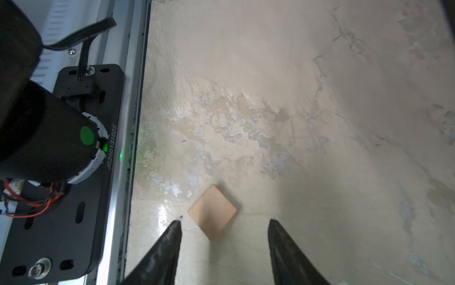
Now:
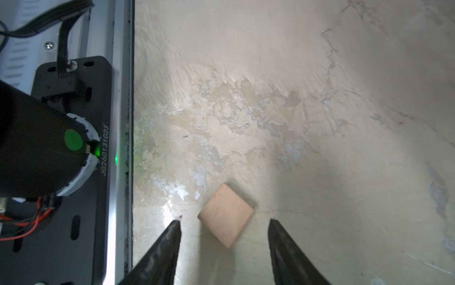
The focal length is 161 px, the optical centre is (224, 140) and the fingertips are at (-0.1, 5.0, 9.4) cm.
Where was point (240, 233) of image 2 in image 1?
[223, 230]
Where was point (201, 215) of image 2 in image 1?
[190, 212]
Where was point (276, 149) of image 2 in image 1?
[263, 159]
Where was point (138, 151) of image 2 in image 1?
[140, 150]
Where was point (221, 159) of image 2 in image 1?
[214, 163]
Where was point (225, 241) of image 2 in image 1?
[209, 236]
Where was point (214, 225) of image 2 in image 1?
[200, 222]
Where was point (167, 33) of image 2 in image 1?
[176, 48]
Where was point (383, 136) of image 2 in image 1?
[360, 156]
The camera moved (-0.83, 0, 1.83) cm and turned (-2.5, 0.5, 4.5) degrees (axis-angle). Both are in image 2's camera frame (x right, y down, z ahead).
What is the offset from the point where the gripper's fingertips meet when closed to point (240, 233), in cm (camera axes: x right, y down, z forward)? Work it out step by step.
Match in image 1: (223, 230)
Lens distortion: small
Without the rotation = (223, 230) rotated by (2.5, -0.5, -4.5) degrees = (228, 221)
Disparity in x = 228 - 240 = -12 px
Pixels from centre = 228 - 224 = 4 px
Depth = (focal length * move right - pixels from centre * move ahead) / disparity = (161 * (-0.83) - 4 * 1.83) / (-12) = (-133.63 - 7.32) / (-12) = -140.95 / (-12) = 11.7 cm
Right of the camera ~ 1.2 cm
Down from the camera ~ 6.3 cm
From the fingertips = (right, down, depth) - fingertips = (1.2, 6.3, 11.7) - (-0.1, 5.0, 9.4) = (1.3, 1.3, 2.3) cm
Between the fingers? no
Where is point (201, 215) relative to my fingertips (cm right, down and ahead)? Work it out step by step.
Match in image 1: (190, 212)
Lens distortion: small
Without the rotation = (190, 212) rotated by (2.5, -0.5, -4.5) degrees = (195, 206)
Disparity in y = 206 - 215 = -9 px, too small to triangulate
Depth ~ 11.4 cm
Right of the camera ~ -1.6 cm
Down from the camera ~ 5.0 cm
From the fingertips = (right, down, depth) - fingertips = (-1.6, 5.0, 11.4) - (-0.1, 5.0, 9.4) = (-1.5, 0.0, 2.0) cm
Between the fingers? no
